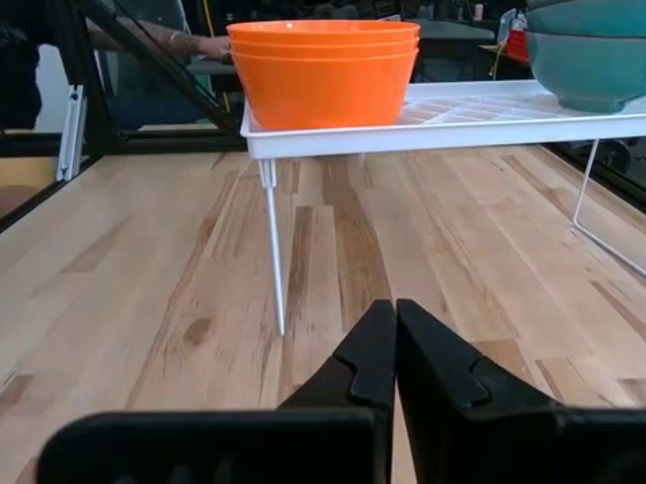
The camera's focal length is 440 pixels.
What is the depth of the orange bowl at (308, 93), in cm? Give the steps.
Actual size ≈ 10.4 cm
Edge pixels: (245, 91), (407, 88)
Size in pixels = sqrt((407 - 245)^2 + (91 - 88)^2) = 162 px
Distance = focal length * actual size / size in pixels = 440 * 10.4 / 162 = 28.2 cm
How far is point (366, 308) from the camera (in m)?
0.358
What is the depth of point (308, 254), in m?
0.433
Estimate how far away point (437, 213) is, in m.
0.512
